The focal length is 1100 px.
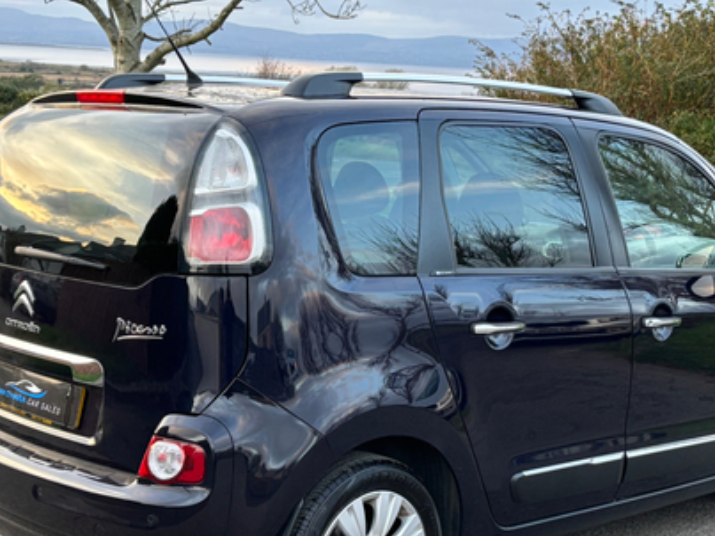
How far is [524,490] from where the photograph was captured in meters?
3.84

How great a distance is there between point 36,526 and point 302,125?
4.80ft

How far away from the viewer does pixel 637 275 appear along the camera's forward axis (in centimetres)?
425

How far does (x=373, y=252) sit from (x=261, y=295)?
0.47 meters

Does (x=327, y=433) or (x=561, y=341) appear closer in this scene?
(x=327, y=433)

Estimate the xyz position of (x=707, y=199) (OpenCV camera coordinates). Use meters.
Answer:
(1.52, -0.30, 4.77)

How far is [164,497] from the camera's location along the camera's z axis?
3067 mm

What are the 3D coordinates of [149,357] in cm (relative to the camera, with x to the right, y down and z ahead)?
(-60, 26, 317)

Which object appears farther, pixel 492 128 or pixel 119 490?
pixel 492 128

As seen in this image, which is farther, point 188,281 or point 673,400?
point 673,400

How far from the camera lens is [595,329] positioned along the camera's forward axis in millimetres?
4009

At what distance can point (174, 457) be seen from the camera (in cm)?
308

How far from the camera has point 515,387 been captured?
3741mm

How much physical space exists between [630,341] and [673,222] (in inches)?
26.6

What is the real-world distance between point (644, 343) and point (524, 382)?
0.69 metres

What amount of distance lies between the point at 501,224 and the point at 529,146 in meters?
0.39

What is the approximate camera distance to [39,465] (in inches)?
131

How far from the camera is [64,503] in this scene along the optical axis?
3222 millimetres

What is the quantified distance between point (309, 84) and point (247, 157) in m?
0.54

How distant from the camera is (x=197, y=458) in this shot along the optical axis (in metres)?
3.06

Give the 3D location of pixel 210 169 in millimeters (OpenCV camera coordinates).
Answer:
(-430, -287, 3245)
